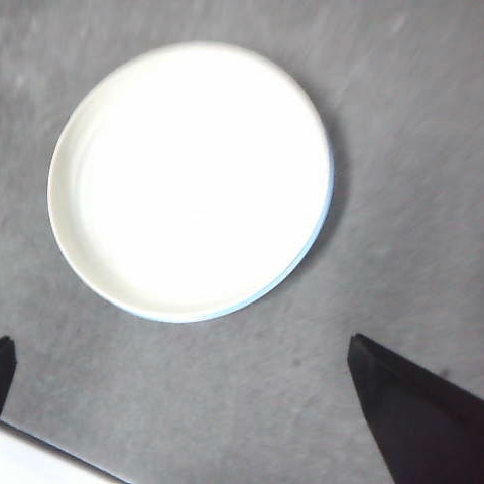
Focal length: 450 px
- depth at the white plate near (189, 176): 0.348 m.
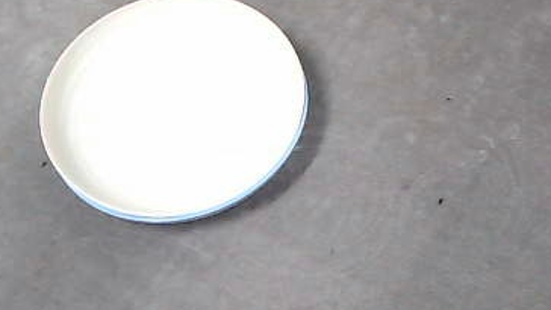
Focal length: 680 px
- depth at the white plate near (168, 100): 0.540 m.
